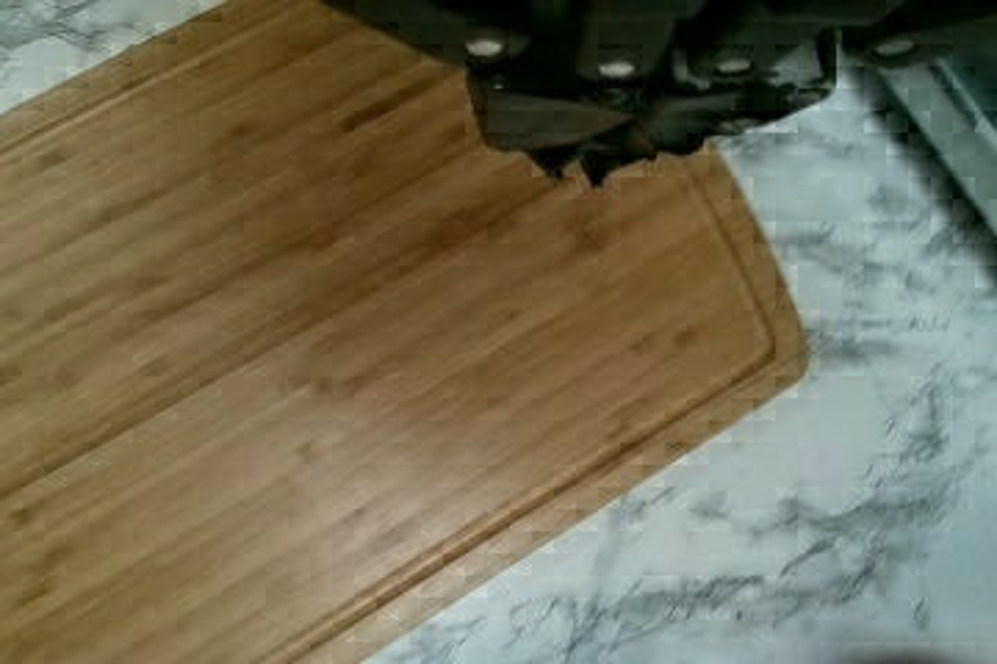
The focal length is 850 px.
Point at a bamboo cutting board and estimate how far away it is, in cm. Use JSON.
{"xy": [261, 358], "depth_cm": 38.3}
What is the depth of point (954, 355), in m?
0.42
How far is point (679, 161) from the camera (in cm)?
41.2
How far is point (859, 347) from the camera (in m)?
0.42
